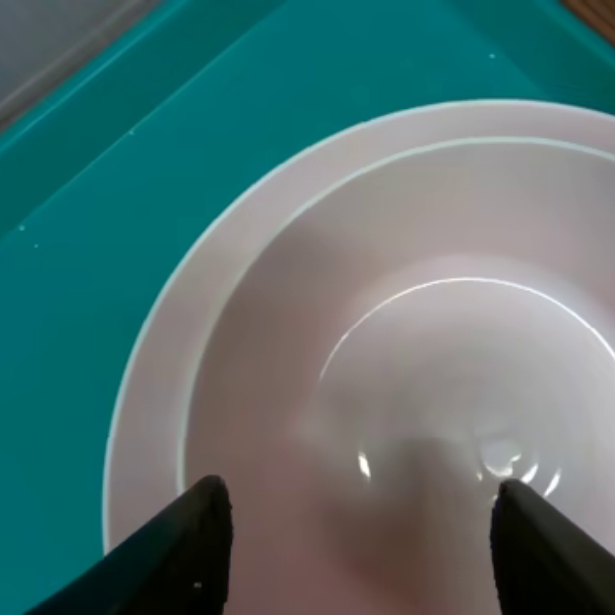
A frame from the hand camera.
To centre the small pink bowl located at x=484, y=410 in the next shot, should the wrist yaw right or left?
right
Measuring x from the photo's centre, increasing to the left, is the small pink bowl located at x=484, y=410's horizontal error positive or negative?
negative
